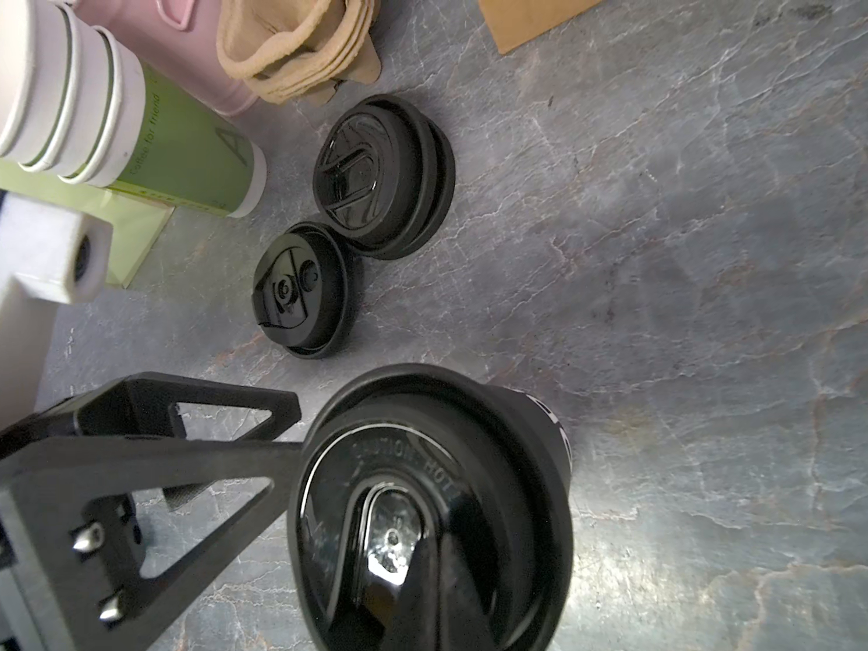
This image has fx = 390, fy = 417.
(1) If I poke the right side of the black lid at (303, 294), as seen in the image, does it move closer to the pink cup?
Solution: Yes
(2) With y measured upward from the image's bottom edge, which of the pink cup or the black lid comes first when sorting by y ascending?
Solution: The black lid
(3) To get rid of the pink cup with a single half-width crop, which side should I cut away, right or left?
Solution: Left
